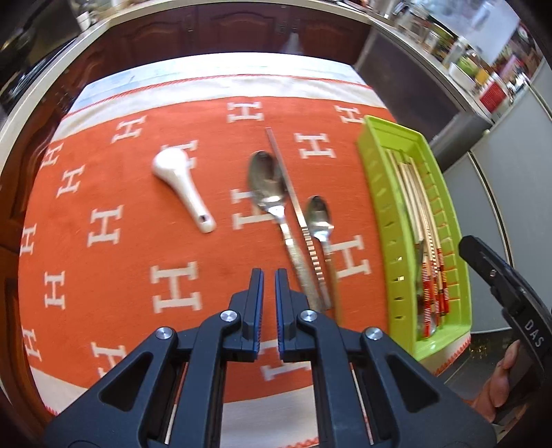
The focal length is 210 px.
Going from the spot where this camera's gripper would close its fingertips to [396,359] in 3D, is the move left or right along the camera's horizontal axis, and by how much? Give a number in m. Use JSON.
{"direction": "right", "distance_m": 0.043}

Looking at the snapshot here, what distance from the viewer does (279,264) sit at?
200 mm

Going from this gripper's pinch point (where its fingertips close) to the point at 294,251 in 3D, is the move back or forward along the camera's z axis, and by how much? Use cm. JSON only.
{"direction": "forward", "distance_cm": 7.2}

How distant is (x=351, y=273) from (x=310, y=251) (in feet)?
0.170

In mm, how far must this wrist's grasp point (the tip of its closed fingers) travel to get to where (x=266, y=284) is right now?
70

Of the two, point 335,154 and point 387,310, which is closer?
point 387,310

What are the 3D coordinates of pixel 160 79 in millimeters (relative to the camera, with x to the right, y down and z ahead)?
(-208, -260, 299)

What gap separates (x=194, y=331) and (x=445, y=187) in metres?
0.325

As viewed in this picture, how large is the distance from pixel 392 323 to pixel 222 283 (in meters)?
0.184

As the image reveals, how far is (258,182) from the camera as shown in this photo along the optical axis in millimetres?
214

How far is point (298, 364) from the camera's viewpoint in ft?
0.531

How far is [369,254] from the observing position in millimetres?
217

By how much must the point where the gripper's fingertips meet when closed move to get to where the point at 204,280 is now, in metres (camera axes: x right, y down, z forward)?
(-0.060, 0.024, 0.053)

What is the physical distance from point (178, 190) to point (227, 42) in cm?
81.9

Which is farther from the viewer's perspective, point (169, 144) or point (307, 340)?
point (169, 144)

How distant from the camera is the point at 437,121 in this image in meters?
0.484

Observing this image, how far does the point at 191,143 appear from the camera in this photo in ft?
0.792

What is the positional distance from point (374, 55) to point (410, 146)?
2.433 ft

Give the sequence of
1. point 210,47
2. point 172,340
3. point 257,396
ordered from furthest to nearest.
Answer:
point 210,47, point 257,396, point 172,340

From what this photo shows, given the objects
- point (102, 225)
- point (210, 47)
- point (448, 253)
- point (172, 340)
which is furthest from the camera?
point (210, 47)

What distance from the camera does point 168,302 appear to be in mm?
169

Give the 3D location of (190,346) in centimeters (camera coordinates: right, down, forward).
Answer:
(-3.0, 4.9, 6.4)

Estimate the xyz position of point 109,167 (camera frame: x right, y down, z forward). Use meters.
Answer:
(-0.210, -0.064, 0.213)

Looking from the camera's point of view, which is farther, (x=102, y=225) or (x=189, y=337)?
(x=102, y=225)

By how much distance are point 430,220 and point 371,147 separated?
0.136m

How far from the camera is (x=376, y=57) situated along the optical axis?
64.5 centimetres

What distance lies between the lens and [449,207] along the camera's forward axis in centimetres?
21.3
